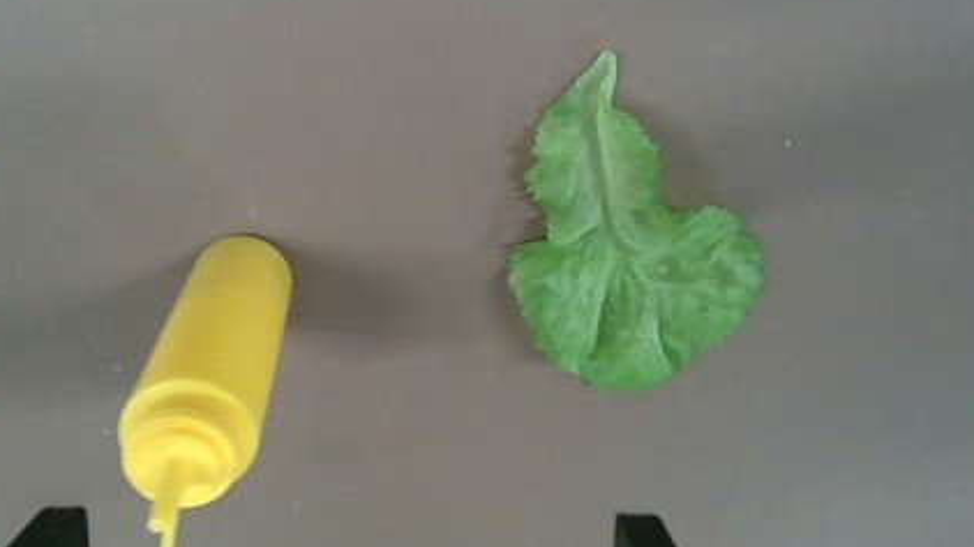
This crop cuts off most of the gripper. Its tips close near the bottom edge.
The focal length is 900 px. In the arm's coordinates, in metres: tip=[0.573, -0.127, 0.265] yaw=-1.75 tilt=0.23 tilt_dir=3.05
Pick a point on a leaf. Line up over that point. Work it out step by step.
Leaf: at (626, 264)
Spot straight below the gripper: (377, 145)
Gap right in the image ≈ 0.118 m
Gap up in the image ≈ -0.057 m
Image right, in the arm's axes = (cos(yaw), sin(yaw)) = (cos(-1.75), sin(-1.75)) = (-0.178, -0.984)
Image up, in the arm's axes = (-sin(yaw), cos(yaw)) = (0.984, -0.178)
Move = gap right × image right + gap up × image up = 0.118 × (-0.178, -0.984) + (-0.057) × (0.984, -0.178) = (-0.077, -0.106) m
Goal = tip + move = (0.573, -0.127) + (-0.077, -0.106) = (0.496, -0.233) m
Distance to move = √((-0.077)² + (-0.106)²) = 0.131 m
Lined up already (within 0.02 m)? 0.131 ≥ 0.02, so no
